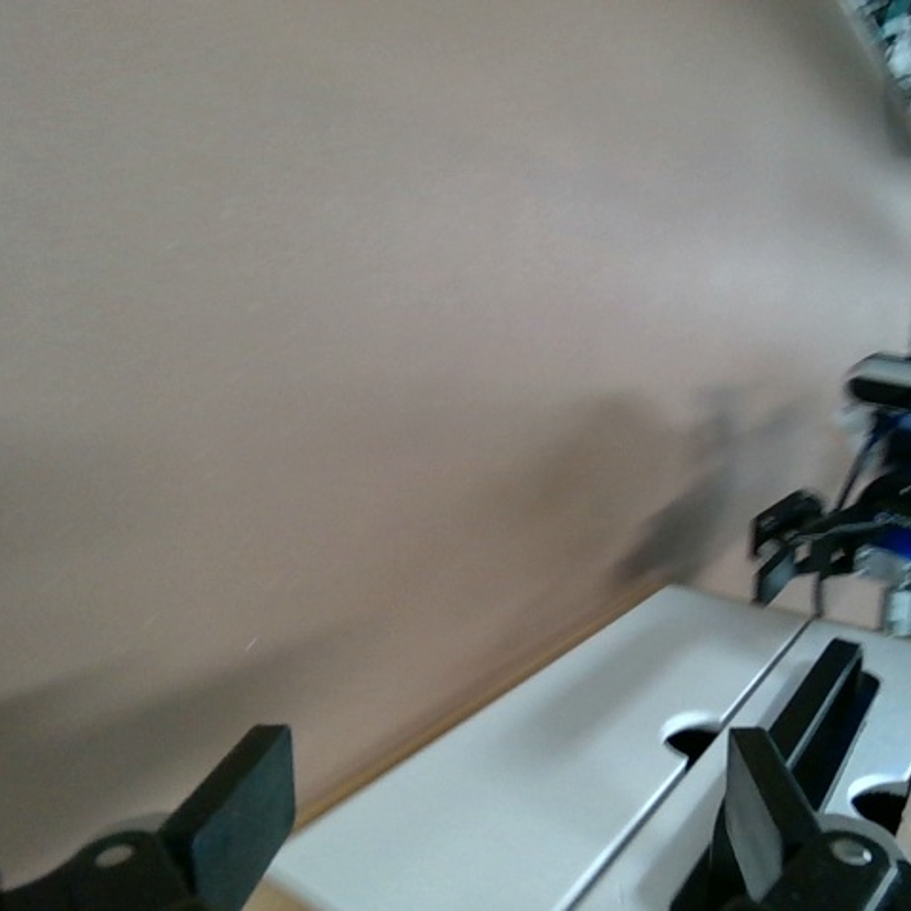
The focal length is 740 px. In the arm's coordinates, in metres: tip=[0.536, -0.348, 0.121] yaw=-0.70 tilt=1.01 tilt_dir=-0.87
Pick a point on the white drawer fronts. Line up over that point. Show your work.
White drawer fronts: pixel (570, 762)
Where the gripper would land: (184, 615)
Error right in the picture ≈ 0.121 m
Error up in the picture ≈ -0.102 m
Picture right, in the arm's axes = (cos(yaw), sin(yaw)) = (cos(-0.70), sin(-0.70)) = (0.765, -0.644)
Picture up, in the arm's axes = (-sin(yaw), cos(yaw)) = (0.644, 0.765)
Move = error right * picture right + error up * picture up = 0.121 * (0.765, -0.644) + (-0.102) * (0.644, 0.765) = (0.027, -0.156) m
New position = tip + move = (0.536, -0.348) + (0.027, -0.156) = (0.563, -0.504) m
Length of the move = sqrt(0.027^2 + (-0.156)^2) = 0.158 m
Lined up before the move (within 0.02 m)? 0.158 >= 0.02, so no
